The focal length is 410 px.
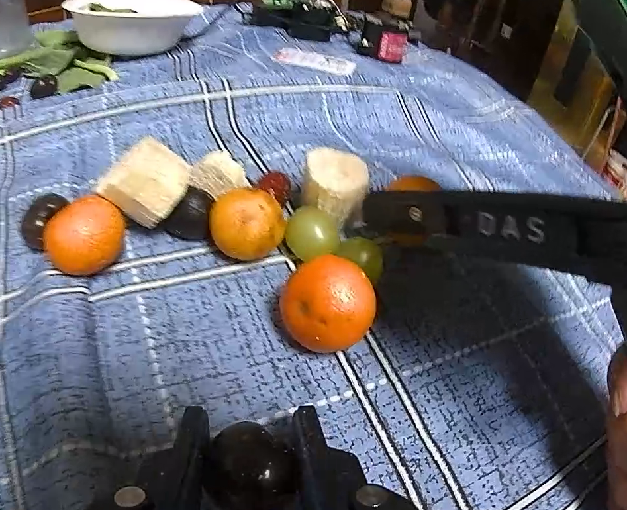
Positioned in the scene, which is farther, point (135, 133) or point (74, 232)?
point (135, 133)

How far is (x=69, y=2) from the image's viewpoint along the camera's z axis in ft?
1.030

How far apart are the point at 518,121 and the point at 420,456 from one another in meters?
0.381

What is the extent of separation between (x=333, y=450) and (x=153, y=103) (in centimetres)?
24.9

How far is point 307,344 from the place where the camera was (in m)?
0.145

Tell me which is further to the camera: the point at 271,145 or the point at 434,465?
the point at 271,145

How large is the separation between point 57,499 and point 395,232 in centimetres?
16.2

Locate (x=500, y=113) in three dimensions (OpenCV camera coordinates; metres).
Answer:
(0.205, -0.157, 0.391)

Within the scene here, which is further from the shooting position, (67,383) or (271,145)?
(271,145)

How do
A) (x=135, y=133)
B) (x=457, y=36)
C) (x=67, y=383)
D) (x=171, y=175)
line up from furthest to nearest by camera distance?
(x=457, y=36) → (x=135, y=133) → (x=171, y=175) → (x=67, y=383)

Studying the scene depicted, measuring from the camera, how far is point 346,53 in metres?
0.458

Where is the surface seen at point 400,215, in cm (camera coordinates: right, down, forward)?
(3.6, -1.6, 16.4)

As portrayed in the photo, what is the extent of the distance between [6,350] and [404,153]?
0.270 metres

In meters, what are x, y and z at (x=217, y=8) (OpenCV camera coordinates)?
(-0.132, -0.397, 0.548)

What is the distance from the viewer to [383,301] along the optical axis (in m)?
0.181

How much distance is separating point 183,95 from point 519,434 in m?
0.279

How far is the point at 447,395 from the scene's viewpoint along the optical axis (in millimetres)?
151

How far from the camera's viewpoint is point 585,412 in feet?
0.511

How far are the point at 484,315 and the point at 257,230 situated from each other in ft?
0.379

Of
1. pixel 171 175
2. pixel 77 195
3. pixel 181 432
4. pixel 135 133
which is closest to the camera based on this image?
pixel 181 432

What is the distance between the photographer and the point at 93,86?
11.59 inches

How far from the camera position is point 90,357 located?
0.128m

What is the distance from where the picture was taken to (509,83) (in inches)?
100.82
